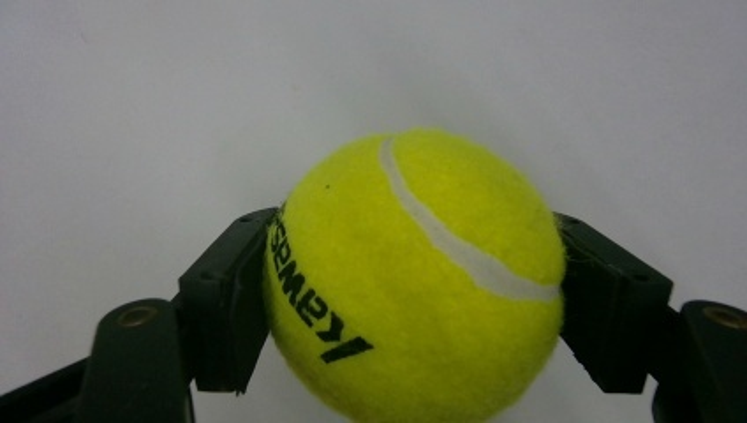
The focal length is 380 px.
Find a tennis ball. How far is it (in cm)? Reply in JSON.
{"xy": [416, 259], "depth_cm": 6.3}
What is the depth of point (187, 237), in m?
0.144
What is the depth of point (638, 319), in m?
0.068
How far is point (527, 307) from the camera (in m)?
0.065
